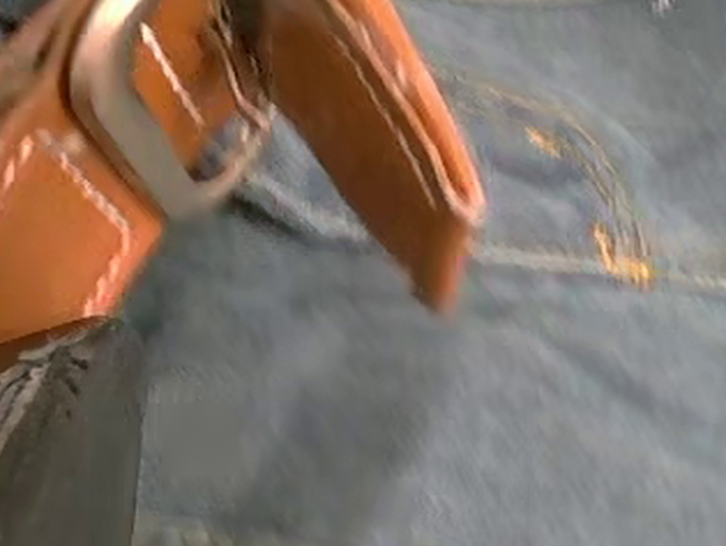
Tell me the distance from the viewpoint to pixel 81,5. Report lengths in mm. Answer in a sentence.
From the viewpoint of this photo, pixel 81,5 is 93mm away.
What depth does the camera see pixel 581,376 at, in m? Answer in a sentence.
From the viewpoint of this photo, pixel 581,376 is 0.194m away.
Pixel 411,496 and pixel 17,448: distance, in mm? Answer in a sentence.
The vector from pixel 411,496 to pixel 17,448 has a length of 102mm.
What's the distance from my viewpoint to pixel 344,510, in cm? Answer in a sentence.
Pixel 344,510 appears at a camera distance of 15.0cm.
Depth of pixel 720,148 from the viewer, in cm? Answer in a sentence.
Pixel 720,148 is at a depth of 24.9cm.
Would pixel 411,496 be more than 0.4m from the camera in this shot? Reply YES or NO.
NO
